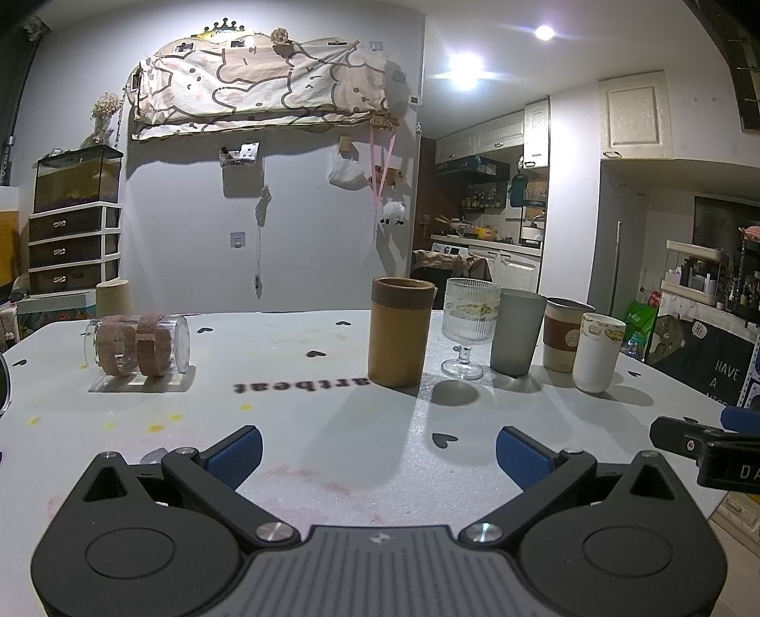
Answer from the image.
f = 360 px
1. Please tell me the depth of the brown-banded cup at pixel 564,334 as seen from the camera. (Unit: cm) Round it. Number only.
47
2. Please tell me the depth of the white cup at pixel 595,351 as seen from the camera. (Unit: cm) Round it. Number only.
40
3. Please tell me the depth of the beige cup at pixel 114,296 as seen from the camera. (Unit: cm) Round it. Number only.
40
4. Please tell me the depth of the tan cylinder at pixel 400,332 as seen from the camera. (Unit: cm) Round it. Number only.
39
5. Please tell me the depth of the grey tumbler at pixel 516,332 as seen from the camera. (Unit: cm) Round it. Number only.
45
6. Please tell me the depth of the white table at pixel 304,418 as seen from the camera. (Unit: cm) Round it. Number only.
33
